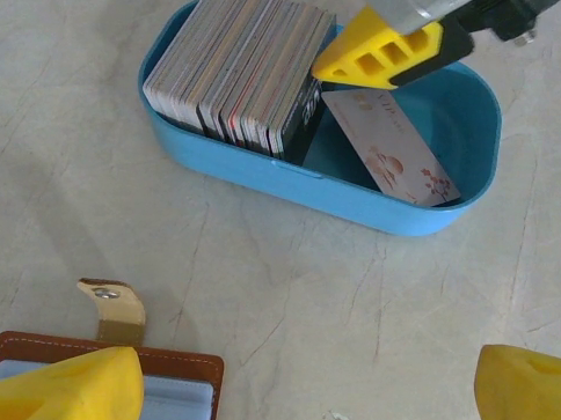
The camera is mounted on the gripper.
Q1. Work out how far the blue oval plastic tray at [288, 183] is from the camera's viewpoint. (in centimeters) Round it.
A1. About 23 cm.

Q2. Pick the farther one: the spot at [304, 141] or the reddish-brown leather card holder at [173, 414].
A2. The spot at [304, 141].

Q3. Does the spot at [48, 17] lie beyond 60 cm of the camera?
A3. Nope.

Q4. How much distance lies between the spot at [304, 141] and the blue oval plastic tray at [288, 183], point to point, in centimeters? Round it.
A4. About 3 cm.

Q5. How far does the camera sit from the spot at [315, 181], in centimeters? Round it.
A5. About 22 cm.

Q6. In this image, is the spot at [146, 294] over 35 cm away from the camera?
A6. Nope.

